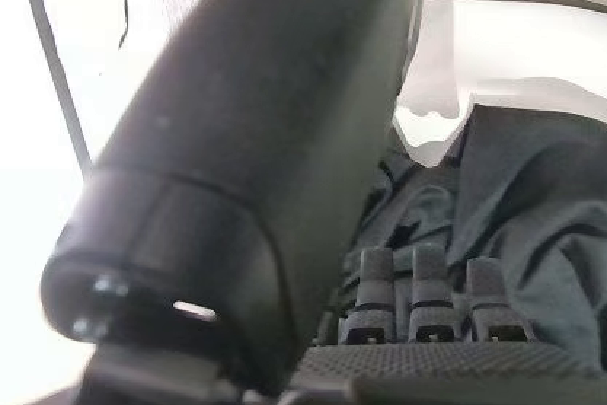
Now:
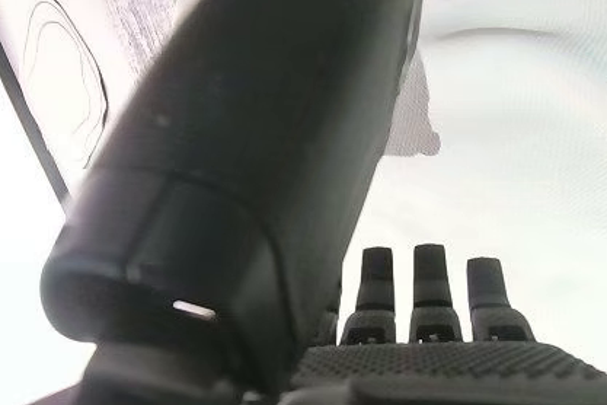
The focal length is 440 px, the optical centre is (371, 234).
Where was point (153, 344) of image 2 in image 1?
on the gripper
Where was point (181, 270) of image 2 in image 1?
on the gripper
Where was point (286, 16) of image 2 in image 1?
on the gripper
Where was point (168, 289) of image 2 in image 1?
on the gripper
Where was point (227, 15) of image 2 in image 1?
on the gripper
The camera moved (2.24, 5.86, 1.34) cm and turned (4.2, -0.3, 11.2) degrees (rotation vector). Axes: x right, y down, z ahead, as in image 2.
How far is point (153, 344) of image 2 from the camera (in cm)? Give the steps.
Match in image 1: it moves with the camera, so can't triangulate
Depth ≈ 5.4 cm
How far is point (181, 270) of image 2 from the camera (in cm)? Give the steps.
Match in image 1: it moves with the camera, so can't triangulate
Depth ≈ 4.7 cm
